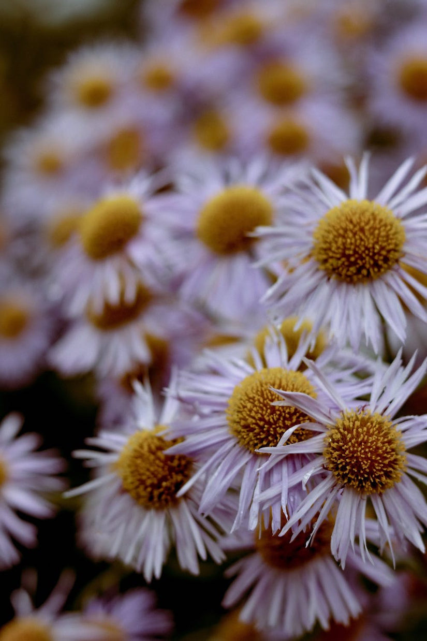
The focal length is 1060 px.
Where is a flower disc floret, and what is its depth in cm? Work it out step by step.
Location: (357, 241)
Edges: (311, 253), (404, 229)
Size in the image = sqrt((404 - 311)**2 + (253 - 229)**2) = 96 px
Real size ~ 1.6 cm
Depth = focal length * real size / size in the image = 1060 * 1.6 / 96 = 17.7 cm
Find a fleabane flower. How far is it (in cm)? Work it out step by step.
Location: (250, 419)
Edges: (206, 511), (295, 321)
Size in the image = sqrt((295 - 206)**2 + (511 - 321)**2) = 210 px
Real size ~ 3.2 cm
Depth = focal length * real size / size in the image = 1060 * 3.2 / 210 = 16.2 cm
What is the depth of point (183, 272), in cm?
20.6
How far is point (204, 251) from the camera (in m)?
0.208
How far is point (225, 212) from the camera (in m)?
0.206
